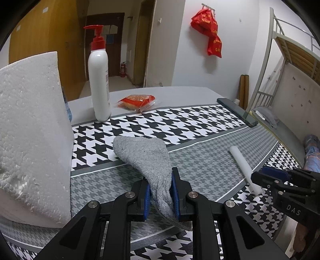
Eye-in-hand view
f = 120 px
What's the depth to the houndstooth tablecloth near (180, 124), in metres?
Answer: It's about 0.26 metres away.
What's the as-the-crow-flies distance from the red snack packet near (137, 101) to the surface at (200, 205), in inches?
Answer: Around 10 inches, point to point.
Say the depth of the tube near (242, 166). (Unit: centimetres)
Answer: I'd estimate 18 centimetres.
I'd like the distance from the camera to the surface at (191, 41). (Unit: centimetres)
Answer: Close to 96 centimetres.
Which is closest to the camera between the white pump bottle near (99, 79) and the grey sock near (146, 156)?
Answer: The grey sock, by the look of it.
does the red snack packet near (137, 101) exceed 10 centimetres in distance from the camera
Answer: yes
